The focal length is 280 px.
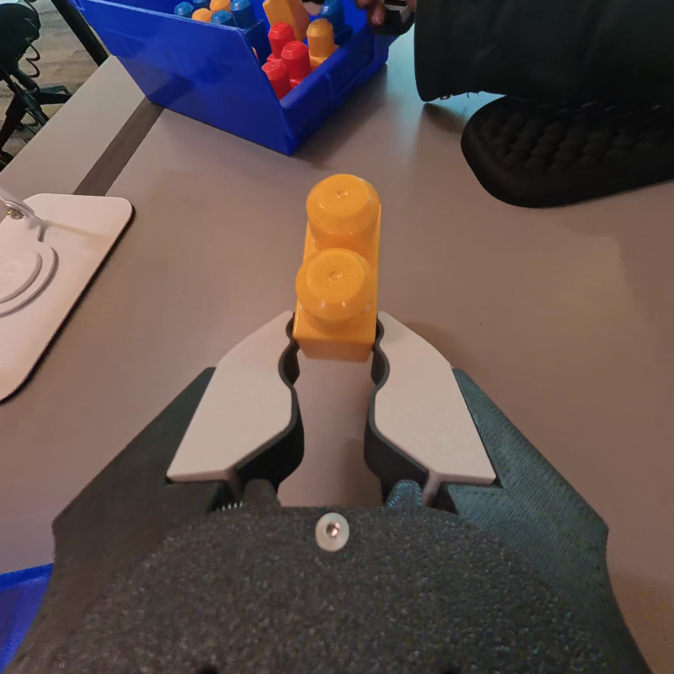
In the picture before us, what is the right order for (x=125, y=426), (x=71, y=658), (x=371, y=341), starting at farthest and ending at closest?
(x=125, y=426) > (x=371, y=341) > (x=71, y=658)

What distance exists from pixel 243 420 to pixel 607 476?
0.642 feet

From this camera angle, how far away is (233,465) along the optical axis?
0.063 m

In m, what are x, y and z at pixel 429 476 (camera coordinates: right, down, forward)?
(0.020, 0.031, 0.063)

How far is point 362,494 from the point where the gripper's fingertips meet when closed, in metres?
0.106

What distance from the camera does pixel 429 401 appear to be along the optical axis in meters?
0.081

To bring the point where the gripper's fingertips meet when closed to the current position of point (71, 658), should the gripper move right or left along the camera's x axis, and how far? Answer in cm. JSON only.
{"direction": "left", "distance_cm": 3.3}

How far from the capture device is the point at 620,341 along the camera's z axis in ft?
0.588

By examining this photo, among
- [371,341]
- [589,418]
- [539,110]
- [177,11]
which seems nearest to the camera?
[371,341]

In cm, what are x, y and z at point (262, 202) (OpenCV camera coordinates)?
(-7.4, -13.2, 27.8)

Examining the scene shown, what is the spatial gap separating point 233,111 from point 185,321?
0.224 metres

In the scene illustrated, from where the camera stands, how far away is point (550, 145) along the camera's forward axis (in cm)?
22.5

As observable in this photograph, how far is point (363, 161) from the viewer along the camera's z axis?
279mm

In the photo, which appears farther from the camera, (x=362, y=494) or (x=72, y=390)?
(x=72, y=390)

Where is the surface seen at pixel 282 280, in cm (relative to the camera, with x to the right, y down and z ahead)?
(-4.6, -4.7, 23.7)

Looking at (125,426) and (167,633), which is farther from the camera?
(125,426)

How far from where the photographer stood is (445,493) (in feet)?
0.198

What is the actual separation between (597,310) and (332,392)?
0.185 meters

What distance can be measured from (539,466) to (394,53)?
471 millimetres

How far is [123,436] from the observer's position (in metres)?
0.203

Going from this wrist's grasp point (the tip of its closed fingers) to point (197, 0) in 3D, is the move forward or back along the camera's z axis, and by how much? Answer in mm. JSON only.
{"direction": "forward", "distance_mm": 210}

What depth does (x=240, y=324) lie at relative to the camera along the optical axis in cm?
22.7

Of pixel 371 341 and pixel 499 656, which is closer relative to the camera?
pixel 499 656

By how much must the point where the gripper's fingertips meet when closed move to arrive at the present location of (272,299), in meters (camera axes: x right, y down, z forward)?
(-0.051, -0.021, 0.088)

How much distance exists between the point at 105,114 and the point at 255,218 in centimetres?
33.5

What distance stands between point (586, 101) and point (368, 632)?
364 mm

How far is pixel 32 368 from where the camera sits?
233 mm
